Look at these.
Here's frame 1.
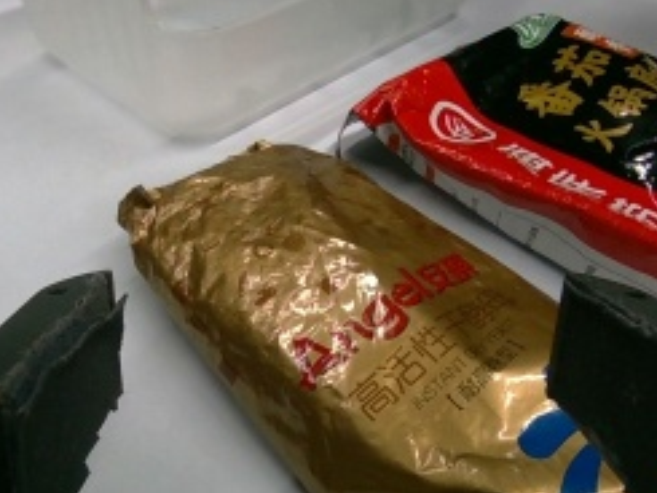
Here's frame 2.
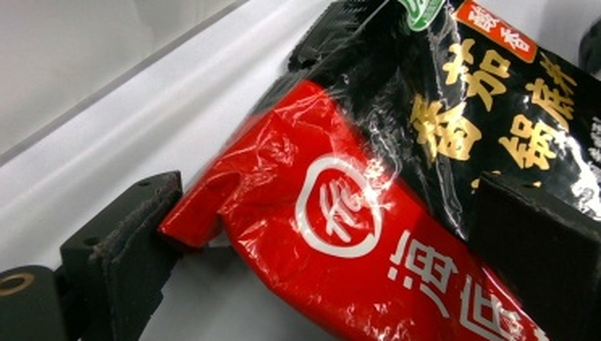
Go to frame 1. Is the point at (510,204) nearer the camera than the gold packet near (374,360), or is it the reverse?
the gold packet near (374,360)
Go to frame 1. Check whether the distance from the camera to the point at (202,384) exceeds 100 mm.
yep
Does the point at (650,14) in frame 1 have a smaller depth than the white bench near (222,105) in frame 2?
nope
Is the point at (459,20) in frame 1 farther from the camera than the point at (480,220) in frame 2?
yep
